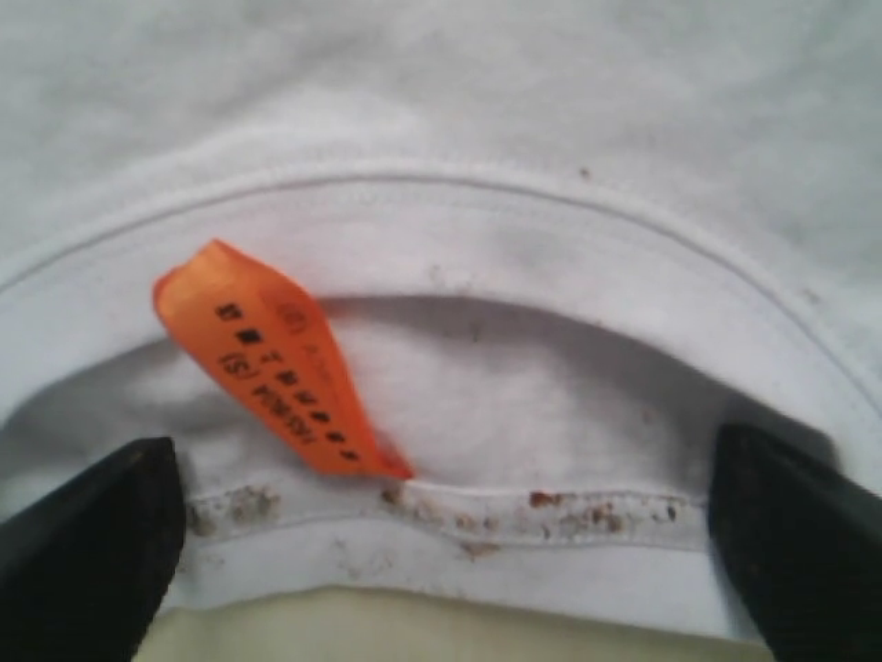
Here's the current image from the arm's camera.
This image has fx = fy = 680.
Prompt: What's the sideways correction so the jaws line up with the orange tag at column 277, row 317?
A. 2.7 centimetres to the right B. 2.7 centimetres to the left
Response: B. 2.7 centimetres to the left

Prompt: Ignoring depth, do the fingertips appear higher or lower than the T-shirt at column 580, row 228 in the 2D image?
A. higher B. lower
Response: B. lower

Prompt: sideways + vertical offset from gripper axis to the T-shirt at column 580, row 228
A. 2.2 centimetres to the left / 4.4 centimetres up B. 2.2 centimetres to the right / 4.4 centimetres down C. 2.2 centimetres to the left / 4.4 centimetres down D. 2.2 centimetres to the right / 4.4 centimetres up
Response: D. 2.2 centimetres to the right / 4.4 centimetres up

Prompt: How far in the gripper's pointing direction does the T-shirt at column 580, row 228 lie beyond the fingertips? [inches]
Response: 0.3 inches

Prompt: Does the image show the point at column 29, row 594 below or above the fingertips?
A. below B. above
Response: A. below

